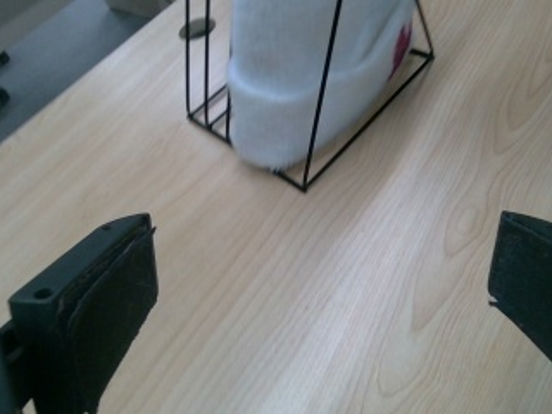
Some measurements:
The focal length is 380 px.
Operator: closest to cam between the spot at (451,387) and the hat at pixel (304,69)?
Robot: The spot at (451,387).
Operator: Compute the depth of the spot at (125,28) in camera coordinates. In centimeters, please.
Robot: 174.8 cm.
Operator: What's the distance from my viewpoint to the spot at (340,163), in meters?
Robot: 0.312 m.
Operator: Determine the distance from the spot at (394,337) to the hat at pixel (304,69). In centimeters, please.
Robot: 18.7 cm.
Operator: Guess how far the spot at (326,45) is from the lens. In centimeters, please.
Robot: 25.4 cm.
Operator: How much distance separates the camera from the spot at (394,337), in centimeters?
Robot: 23.1 cm.
